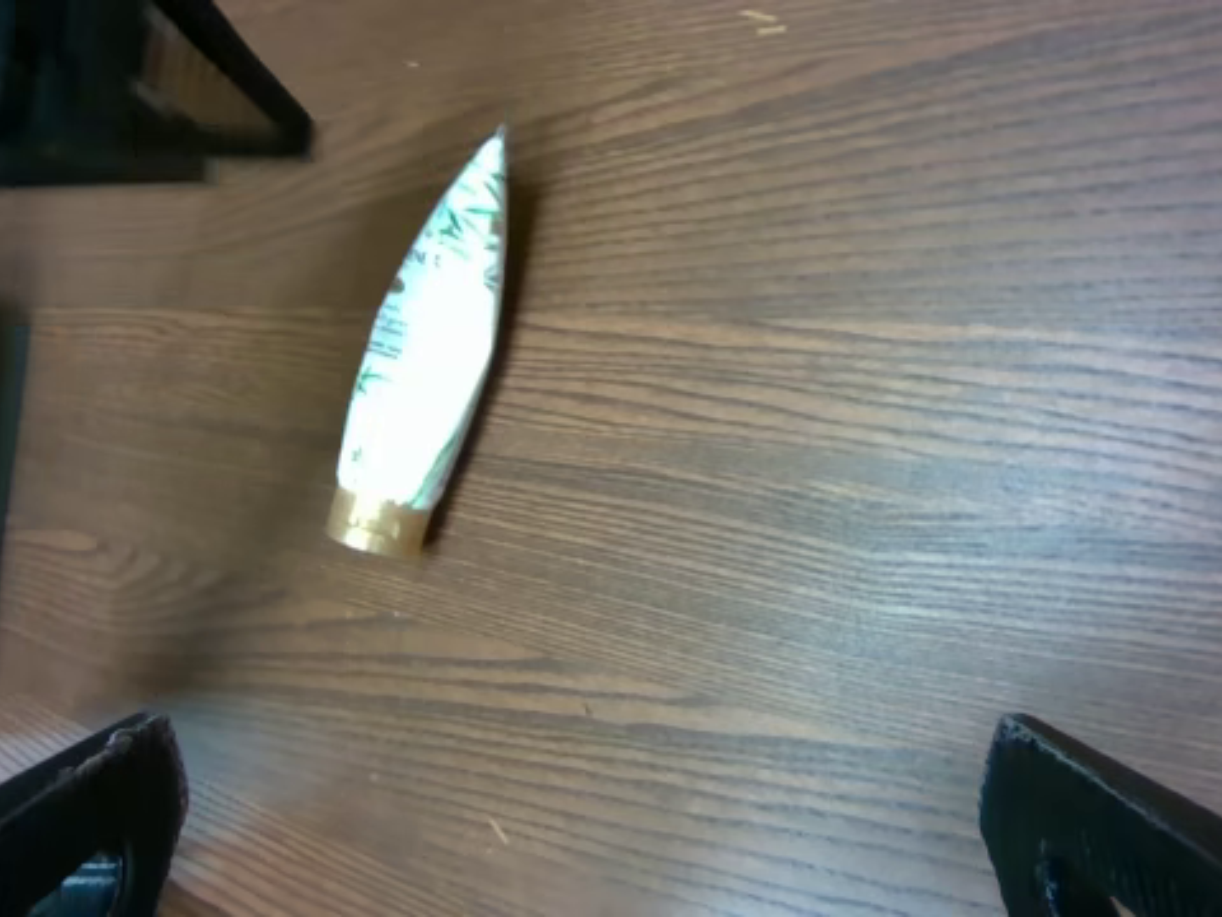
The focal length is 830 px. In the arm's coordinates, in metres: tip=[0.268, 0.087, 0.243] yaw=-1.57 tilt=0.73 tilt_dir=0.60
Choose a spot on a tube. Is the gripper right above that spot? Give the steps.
Tube: pixel (423, 368)
Going straight down, the gripper lands at: (877, 638)
Offset right in the image ≈ -0.197 m
Offset up in the image ≈ 0.121 m
Image right, in the arm's axes = (cos(yaw), sin(yaw)) = (cos(-1.57), sin(-1.57)) = (0.001, -1.000)
Image up, in the arm's axes = (-sin(yaw), cos(yaw)) = (1.000, 0.001)
Move = offset right × image right + offset up × image up = -0.197 × (0.001, -1.000) + 0.121 × (1.000, 0.001) = (0.121, 0.197) m
New position = tip + move = (0.268, 0.087) + (0.121, 0.197) = (0.389, 0.284) m
Length of the move = √(0.121² + 0.197²) = 0.231 m
Lined up (within 0.02 m)? 0.231 ≥ 0.02, so no
